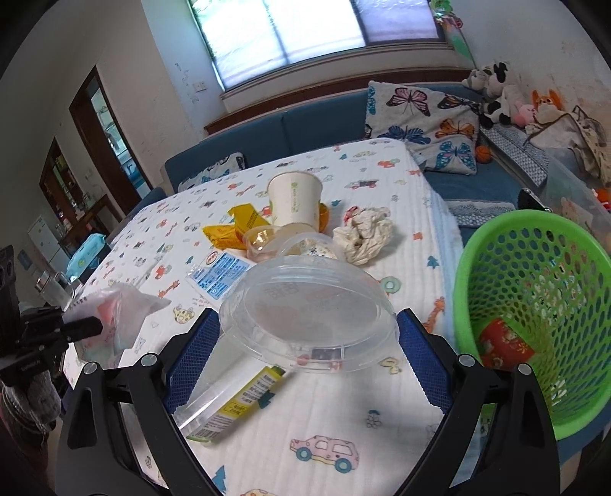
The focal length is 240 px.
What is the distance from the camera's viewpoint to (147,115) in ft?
4.49

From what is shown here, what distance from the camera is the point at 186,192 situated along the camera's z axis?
27.52 inches

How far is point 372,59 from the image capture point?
53.01 inches

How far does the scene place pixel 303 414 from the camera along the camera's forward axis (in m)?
0.15

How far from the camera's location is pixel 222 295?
0.22 metres

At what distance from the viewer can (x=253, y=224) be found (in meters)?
0.27

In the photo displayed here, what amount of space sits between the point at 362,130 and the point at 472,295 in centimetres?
107.6

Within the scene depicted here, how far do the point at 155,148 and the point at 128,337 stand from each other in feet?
6.76

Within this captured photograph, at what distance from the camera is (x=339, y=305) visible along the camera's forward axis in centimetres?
12.1

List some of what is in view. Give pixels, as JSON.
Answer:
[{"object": "clear lid", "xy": [309, 316]}]

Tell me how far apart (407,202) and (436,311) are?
0.17 metres

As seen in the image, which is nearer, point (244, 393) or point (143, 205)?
point (244, 393)

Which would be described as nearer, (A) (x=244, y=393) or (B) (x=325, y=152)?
(A) (x=244, y=393)

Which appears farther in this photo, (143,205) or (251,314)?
(143,205)

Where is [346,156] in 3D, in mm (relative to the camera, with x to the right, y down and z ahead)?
(87, -199, 492)

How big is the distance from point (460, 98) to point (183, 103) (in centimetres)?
180.1

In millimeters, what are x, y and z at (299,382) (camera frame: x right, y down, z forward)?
(-7, 115, 176)

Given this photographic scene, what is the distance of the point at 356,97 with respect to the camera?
1.03 metres
